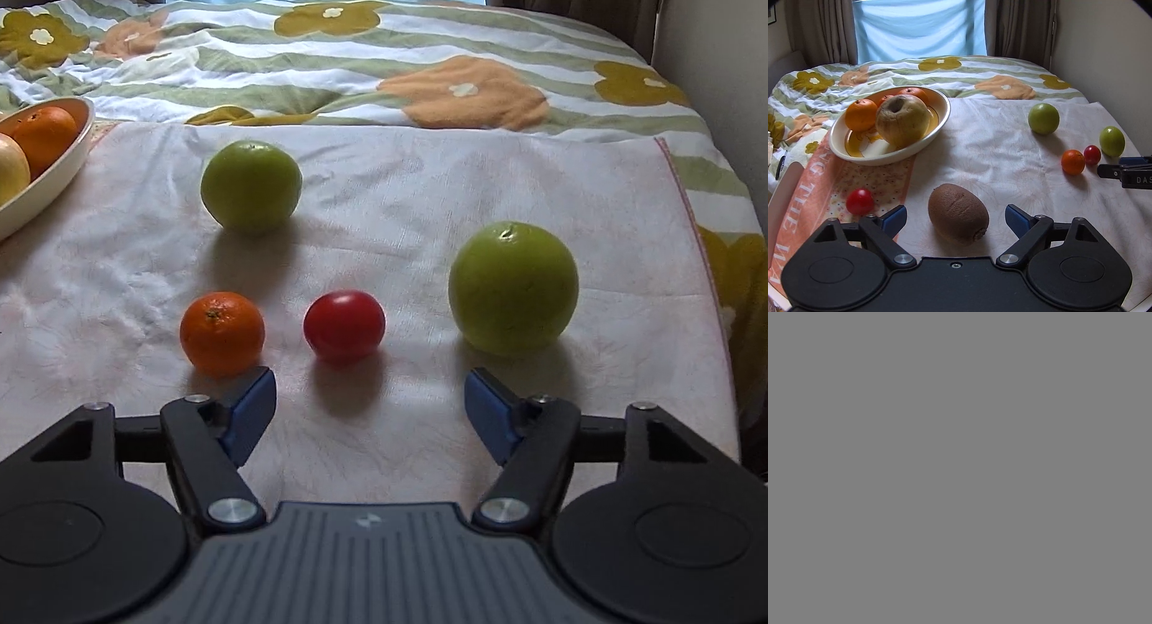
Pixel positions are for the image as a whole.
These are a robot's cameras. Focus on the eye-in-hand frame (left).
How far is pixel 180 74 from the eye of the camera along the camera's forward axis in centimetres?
80.6

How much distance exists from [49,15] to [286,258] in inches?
57.00

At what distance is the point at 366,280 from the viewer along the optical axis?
225 millimetres

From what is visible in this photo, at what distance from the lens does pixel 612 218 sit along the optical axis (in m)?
0.25

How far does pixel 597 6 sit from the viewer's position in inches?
40.65

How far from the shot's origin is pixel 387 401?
0.18 m

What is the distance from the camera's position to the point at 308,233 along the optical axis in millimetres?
245

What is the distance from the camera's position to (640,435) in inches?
3.06

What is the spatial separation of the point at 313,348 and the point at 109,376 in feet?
0.33

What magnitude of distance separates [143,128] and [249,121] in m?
0.34

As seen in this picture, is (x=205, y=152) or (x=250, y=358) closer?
(x=250, y=358)

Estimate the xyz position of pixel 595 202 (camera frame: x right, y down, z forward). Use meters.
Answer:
(0.130, -0.064, 0.255)

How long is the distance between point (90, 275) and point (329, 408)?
0.16 metres

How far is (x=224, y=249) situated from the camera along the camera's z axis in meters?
0.24

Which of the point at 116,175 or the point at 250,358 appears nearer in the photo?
the point at 250,358

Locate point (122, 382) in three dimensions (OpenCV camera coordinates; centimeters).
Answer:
(-12.1, 3.5, 18.9)
